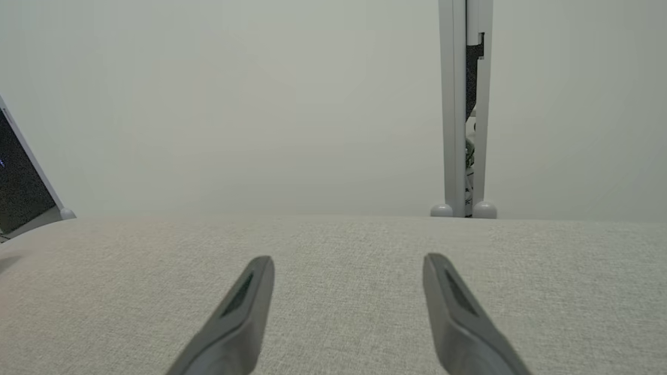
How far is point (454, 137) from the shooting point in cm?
59.7

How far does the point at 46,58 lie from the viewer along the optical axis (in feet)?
2.538

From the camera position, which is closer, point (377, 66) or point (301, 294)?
point (301, 294)

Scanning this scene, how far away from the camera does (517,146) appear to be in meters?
0.573

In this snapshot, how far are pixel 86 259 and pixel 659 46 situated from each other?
0.721 meters

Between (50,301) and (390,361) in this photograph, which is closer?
(390,361)

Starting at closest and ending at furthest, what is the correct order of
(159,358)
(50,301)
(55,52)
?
(159,358) < (50,301) < (55,52)

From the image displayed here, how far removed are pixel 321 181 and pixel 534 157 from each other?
361 mm

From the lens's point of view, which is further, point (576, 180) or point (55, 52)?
point (55, 52)

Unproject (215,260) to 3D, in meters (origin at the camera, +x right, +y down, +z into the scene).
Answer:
(-0.108, 0.067, 0.335)

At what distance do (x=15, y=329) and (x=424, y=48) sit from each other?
0.566 meters

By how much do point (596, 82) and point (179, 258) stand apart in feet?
1.853

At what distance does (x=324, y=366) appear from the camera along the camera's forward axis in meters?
0.200

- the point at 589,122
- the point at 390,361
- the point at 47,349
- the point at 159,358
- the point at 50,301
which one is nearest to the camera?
the point at 390,361

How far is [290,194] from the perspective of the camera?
0.737m

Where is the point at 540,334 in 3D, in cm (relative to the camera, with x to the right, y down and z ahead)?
(11.8, 8.3, 19.7)

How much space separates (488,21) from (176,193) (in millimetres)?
680

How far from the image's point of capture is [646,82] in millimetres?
480

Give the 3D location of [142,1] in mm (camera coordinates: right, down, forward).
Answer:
(-319, -310, 658)

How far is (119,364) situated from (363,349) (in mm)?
160

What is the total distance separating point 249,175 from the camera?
745 millimetres

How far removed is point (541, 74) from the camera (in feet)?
1.714

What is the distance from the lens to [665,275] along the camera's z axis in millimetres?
231
